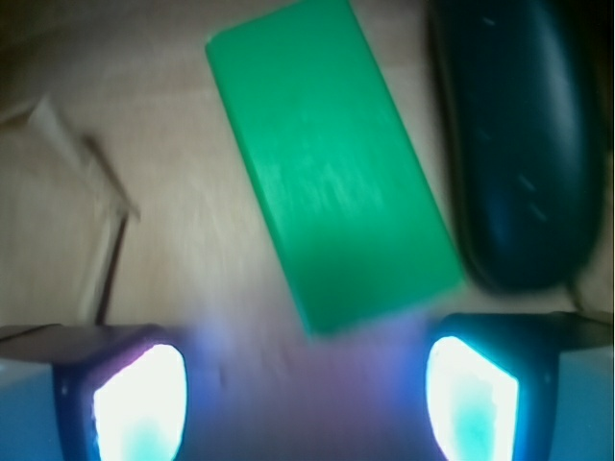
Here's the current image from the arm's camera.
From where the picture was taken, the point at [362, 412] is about 0.065 metres away.
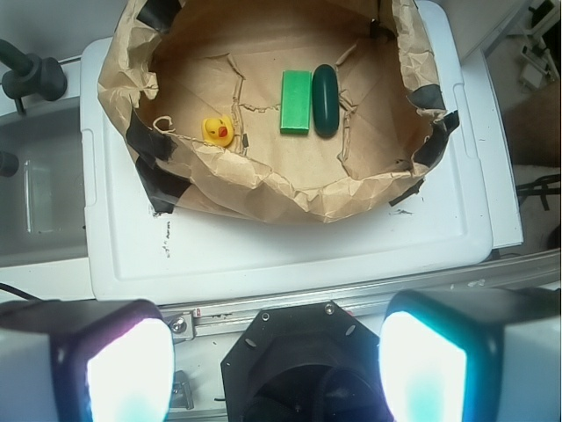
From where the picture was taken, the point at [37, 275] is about 0.306 metres away.
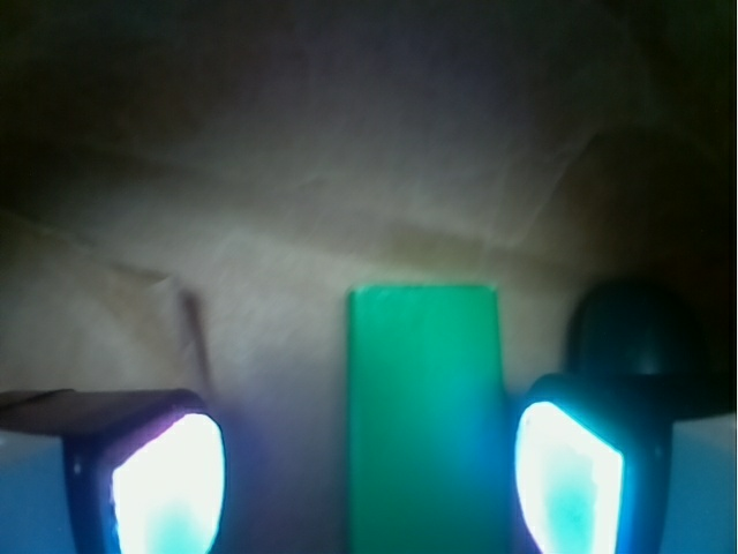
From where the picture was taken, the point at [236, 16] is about 0.055 metres away.
